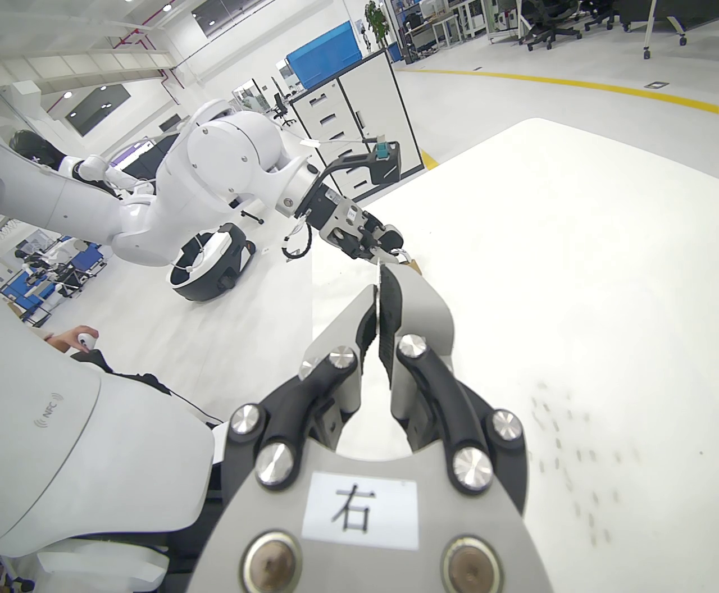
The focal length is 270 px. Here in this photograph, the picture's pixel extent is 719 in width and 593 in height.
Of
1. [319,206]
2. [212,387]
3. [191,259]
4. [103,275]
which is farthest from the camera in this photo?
[103,275]

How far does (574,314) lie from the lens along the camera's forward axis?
0.276 metres

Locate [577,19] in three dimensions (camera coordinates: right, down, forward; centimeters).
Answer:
(279.1, -354.9, 330.6)

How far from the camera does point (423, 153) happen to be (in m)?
2.488

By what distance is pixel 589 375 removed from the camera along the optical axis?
0.235 m

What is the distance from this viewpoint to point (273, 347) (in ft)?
4.961

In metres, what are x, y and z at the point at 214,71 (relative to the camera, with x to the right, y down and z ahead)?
(-3.043, -4.128, 4.929)

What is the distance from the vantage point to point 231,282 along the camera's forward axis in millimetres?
2167

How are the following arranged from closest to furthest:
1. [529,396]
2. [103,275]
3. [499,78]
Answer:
1. [529,396]
2. [499,78]
3. [103,275]

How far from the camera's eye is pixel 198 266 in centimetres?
207.6

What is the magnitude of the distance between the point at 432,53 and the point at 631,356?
6.864 metres

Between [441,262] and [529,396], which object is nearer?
[529,396]

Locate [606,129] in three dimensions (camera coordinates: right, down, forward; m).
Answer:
(1.496, -0.962, 1.628)

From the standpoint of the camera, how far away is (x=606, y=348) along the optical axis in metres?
0.242

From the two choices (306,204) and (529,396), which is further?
(306,204)

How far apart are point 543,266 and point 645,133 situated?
1.967m

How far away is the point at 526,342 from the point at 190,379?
2.011 metres

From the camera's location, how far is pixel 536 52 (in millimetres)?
3225

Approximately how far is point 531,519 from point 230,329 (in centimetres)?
197.6

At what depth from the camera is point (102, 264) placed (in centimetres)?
450.8

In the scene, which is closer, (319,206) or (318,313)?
(319,206)

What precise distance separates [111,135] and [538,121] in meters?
6.992

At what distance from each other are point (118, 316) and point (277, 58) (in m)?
5.251
